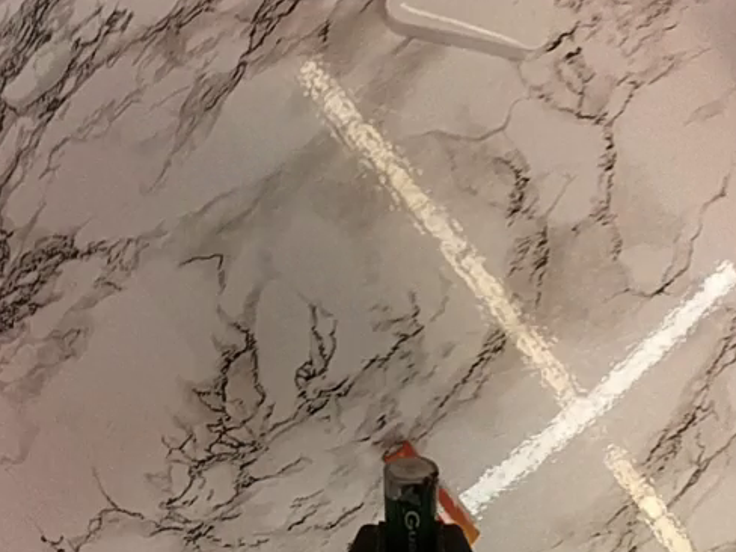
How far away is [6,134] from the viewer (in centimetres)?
17.3

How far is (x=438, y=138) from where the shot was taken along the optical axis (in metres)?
0.157

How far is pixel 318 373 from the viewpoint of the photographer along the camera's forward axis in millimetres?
163

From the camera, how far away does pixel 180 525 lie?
16.9cm

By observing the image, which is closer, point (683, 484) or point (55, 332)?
point (683, 484)

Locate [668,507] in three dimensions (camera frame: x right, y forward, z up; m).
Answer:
(0.111, 0.153, -0.087)

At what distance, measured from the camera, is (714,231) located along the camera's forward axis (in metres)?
0.149

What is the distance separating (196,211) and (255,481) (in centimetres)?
9.5

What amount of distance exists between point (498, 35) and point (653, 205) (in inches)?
3.01

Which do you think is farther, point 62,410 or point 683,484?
point 62,410

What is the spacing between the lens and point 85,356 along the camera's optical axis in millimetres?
171

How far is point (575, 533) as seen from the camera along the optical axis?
0.156m

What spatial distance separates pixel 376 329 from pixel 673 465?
119 millimetres

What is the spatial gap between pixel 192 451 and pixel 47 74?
0.160m

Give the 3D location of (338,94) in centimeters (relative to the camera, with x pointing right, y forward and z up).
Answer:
(-1.0, 16.0, 5.9)

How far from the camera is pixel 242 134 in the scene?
16.3 cm

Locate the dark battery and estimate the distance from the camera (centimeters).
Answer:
(409, 490), 8.3 centimeters
